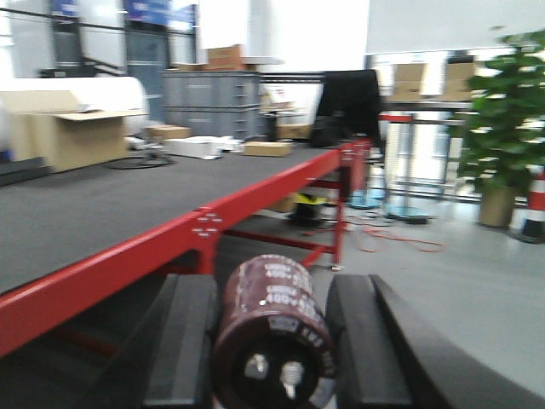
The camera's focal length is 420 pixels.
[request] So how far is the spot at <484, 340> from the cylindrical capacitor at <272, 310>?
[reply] 1.98 meters
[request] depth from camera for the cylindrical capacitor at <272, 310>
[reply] 0.10 meters
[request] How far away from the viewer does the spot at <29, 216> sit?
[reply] 1.27 meters
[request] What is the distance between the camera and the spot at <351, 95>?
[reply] 2.55 meters
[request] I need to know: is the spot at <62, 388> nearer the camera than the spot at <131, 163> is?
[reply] yes
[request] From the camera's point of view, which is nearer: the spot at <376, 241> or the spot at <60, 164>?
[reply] the spot at <60, 164>
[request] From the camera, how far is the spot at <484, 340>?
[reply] 1.78 meters
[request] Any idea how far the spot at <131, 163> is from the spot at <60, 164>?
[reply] 0.32 meters
